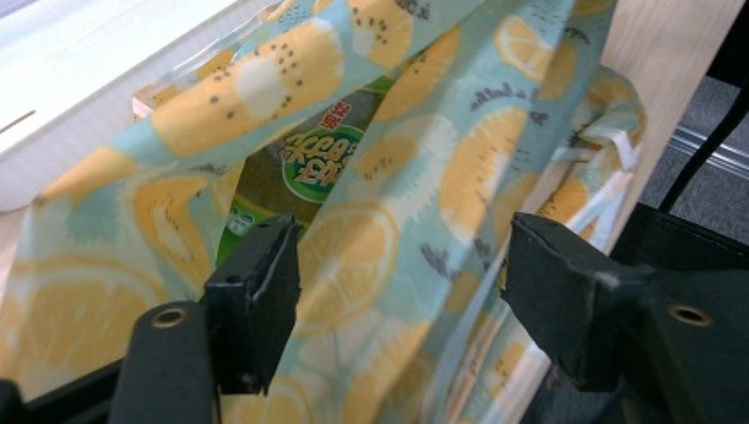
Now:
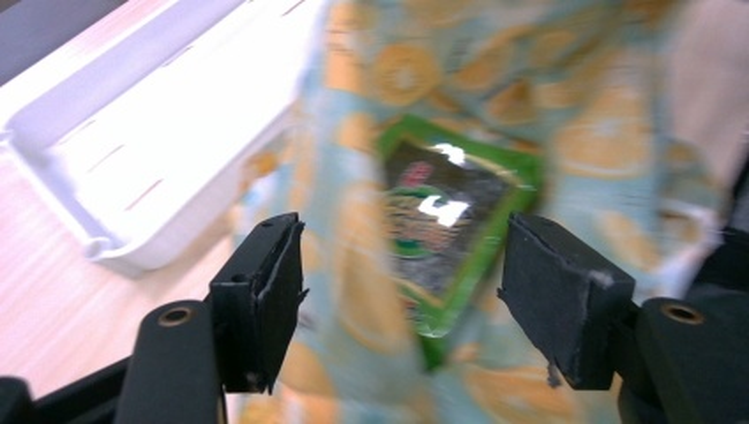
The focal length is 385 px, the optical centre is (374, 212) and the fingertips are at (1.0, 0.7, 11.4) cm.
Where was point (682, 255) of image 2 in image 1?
[607, 183]
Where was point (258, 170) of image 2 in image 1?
[153, 101]
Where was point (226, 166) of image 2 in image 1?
[107, 88]
